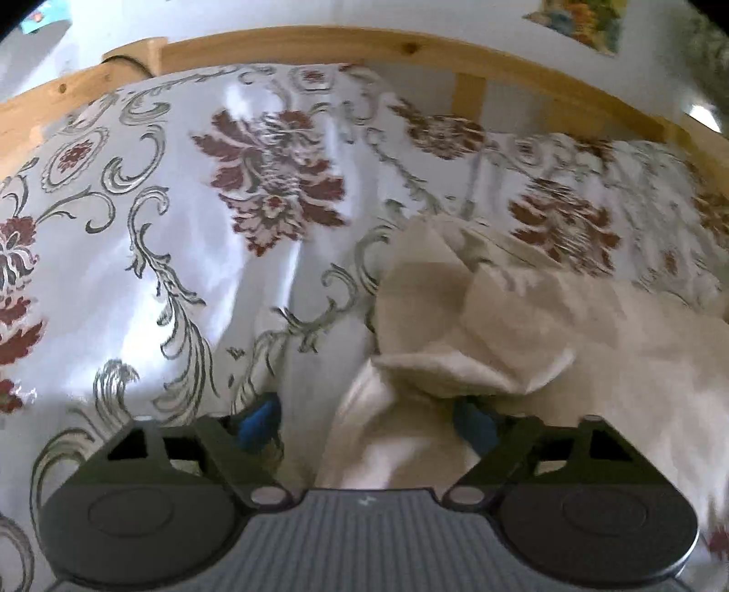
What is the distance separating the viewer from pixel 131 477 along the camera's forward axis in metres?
0.055

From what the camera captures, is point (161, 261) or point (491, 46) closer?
point (161, 261)

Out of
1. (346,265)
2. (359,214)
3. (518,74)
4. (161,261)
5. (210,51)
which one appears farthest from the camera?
(518,74)

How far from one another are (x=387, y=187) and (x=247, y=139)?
0.509ft

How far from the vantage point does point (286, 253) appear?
24.3 cm

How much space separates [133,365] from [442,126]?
49.0cm

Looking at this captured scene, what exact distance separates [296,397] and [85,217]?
200 mm

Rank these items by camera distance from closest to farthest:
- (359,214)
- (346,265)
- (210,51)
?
1. (346,265)
2. (359,214)
3. (210,51)

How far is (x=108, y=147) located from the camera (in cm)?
20.3

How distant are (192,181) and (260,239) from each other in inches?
3.01

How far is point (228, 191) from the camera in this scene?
23.9 cm

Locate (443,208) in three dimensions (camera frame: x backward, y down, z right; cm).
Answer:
(-35.0, -11.7, 8.2)

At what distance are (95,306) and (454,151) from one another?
0.443 metres

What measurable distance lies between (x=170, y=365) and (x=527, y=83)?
24.74 inches

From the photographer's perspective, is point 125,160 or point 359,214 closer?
point 125,160

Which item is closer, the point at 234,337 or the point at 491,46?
the point at 234,337

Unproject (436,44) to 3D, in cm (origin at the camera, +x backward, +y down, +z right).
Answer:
(-38.8, -41.6, 10.5)

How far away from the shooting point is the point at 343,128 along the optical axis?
36.2 centimetres

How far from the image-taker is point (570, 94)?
0.432 metres

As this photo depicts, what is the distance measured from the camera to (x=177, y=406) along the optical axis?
0.160 metres

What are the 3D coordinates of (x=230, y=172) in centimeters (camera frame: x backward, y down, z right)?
(-24.6, -11.9, -11.4)

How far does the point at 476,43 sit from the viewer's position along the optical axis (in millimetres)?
419

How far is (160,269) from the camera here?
0.188m
